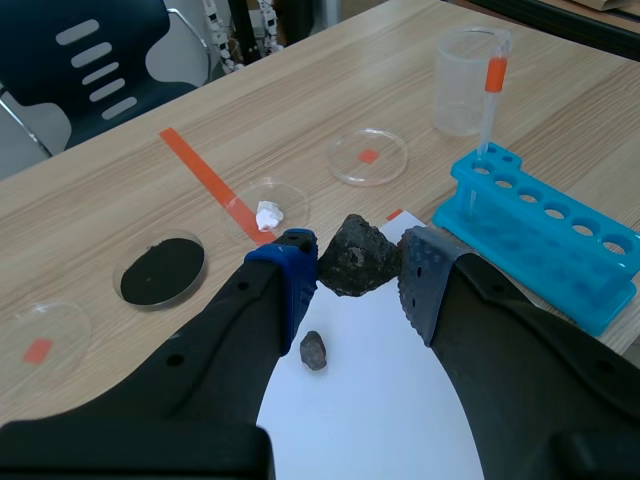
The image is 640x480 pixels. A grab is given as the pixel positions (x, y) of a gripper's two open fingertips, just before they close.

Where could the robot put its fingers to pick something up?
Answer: [[246, 224], [292, 211]]

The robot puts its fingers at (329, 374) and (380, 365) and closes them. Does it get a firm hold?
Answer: No

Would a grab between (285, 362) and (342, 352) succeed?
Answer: Yes

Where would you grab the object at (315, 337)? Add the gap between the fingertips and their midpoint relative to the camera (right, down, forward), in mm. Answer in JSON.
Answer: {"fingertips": [[288, 358], [338, 348]], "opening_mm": 39, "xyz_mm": [-8, 83, 305]}

